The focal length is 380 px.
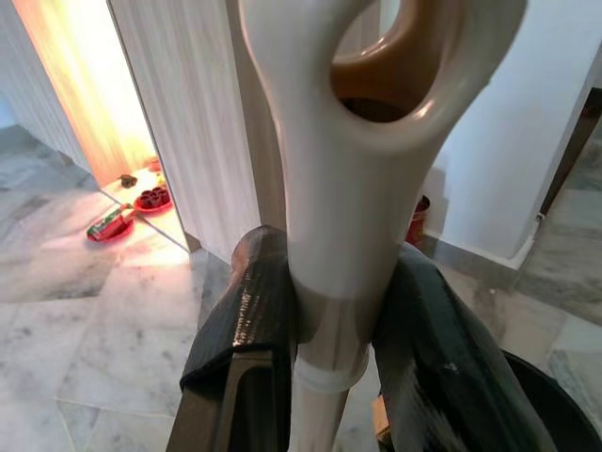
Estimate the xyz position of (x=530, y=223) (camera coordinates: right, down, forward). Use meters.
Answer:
(0.596, -0.005, 0.999)

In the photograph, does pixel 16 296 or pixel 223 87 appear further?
pixel 16 296

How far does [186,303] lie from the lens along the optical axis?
1.125 m

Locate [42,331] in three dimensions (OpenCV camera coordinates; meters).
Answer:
(-0.737, 0.301, 1.078)

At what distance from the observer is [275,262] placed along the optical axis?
78mm

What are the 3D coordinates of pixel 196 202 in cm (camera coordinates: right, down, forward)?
(-30.3, -6.3, 108.2)

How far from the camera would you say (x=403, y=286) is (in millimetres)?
75

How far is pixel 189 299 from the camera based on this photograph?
1.135 m

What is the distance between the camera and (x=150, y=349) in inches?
39.61

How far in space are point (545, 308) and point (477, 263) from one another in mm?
205

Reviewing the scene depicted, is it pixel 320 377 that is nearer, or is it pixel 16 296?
pixel 320 377

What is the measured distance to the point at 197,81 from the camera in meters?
0.781

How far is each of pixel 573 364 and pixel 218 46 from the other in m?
1.044

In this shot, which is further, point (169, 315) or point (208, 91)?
point (169, 315)

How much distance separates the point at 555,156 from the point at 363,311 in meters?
0.975

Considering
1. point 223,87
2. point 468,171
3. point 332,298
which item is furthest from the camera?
point 468,171

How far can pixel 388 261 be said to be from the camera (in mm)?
71

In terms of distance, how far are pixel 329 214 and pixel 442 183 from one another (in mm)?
1076

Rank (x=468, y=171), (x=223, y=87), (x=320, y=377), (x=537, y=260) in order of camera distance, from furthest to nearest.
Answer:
(x=537, y=260)
(x=468, y=171)
(x=223, y=87)
(x=320, y=377)

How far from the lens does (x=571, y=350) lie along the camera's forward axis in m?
0.928

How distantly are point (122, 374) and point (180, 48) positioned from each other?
779 millimetres

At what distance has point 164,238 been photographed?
137.5 cm

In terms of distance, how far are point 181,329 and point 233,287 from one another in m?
1.066
